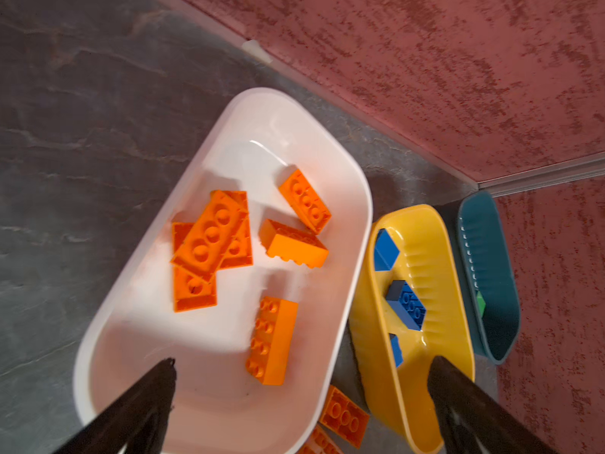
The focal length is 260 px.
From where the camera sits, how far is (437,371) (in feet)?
0.30

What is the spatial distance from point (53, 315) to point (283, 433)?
0.17 m

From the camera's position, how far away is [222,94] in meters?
0.26

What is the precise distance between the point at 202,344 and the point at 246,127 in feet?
0.59

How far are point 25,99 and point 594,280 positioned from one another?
0.82 metres

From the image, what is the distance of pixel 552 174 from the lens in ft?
1.78

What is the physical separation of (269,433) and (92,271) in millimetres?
168

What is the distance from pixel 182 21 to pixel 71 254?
21.3 centimetres

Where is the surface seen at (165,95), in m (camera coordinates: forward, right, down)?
(0.224, -0.120, -0.107)

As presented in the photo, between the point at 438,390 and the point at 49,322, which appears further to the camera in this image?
the point at 49,322

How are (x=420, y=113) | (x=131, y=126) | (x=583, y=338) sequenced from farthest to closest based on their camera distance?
(x=583, y=338), (x=420, y=113), (x=131, y=126)

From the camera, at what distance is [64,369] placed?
0.17m

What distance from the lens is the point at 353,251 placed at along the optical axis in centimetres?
25.1

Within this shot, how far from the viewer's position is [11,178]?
0.16 m

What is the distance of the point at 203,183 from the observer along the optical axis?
0.752 ft

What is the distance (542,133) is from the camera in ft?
1.43

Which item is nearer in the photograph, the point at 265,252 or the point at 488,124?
the point at 265,252

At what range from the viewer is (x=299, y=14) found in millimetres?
267

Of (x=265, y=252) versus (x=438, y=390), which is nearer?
(x=438, y=390)

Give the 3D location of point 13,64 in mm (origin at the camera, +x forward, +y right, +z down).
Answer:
(170, -193, -101)

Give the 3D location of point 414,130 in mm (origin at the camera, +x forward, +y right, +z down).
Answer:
(447, 194, -157)

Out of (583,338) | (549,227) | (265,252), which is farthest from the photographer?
(549,227)
